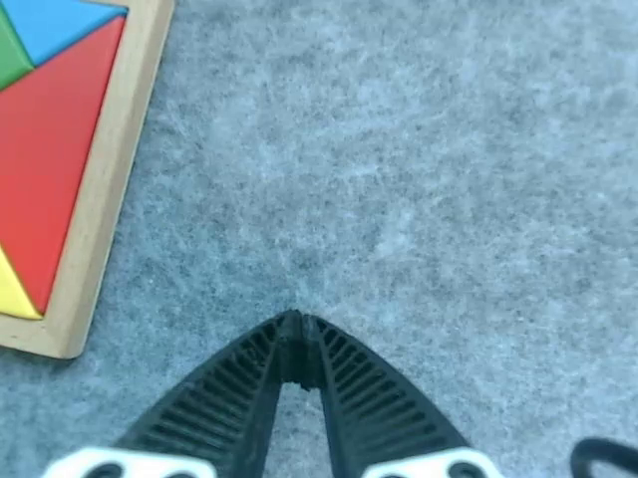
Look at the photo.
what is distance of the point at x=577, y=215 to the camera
134 millimetres

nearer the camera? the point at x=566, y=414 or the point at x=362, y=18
The point at x=566, y=414

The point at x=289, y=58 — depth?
147 millimetres

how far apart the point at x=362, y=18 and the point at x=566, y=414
136 millimetres

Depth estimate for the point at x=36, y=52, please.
141 millimetres

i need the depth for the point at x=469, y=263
134 millimetres

